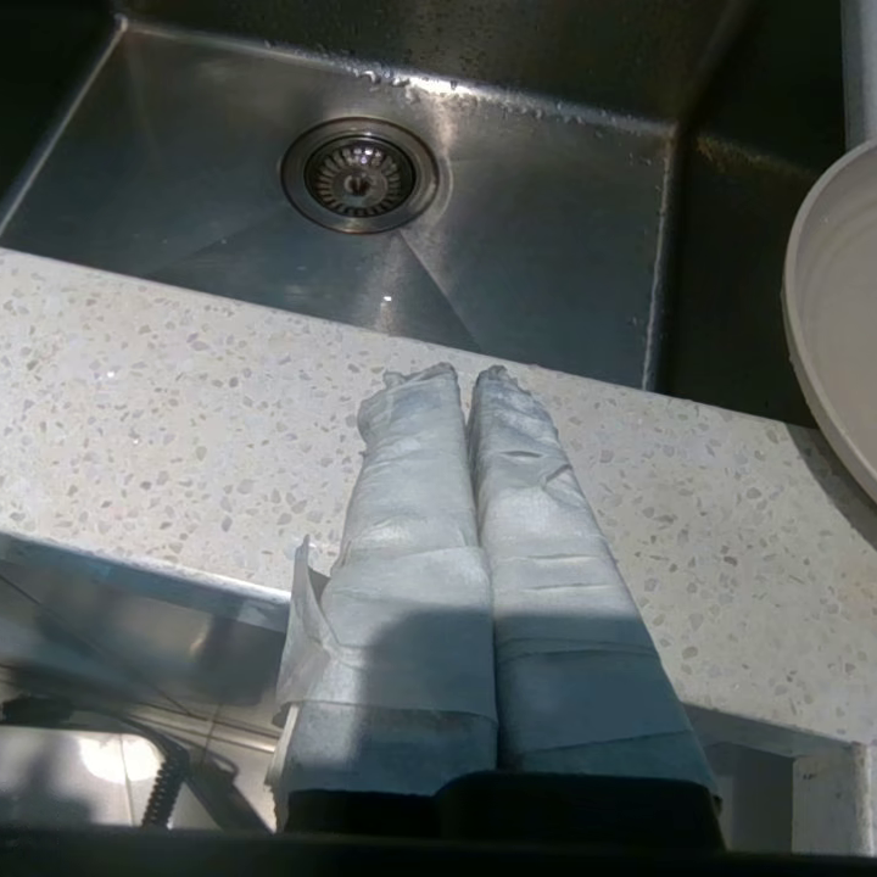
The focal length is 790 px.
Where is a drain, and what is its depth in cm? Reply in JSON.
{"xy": [357, 162], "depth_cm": 61.2}
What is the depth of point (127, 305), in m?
0.288
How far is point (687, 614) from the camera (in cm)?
24.7
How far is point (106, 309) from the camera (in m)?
0.287
